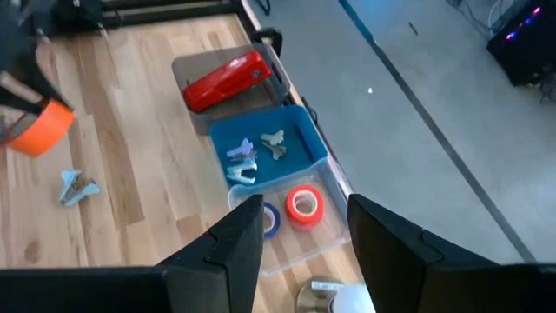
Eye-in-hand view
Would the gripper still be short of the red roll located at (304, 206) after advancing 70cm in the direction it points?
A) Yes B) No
B
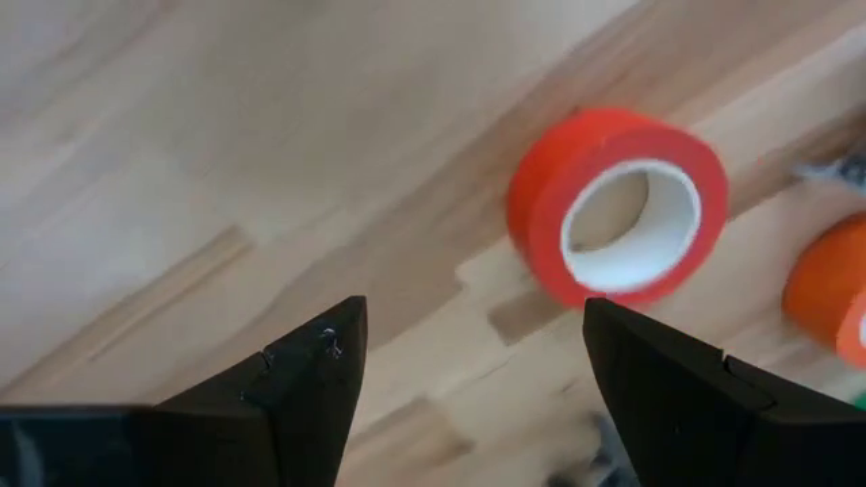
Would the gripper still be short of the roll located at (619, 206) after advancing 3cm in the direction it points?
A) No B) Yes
B
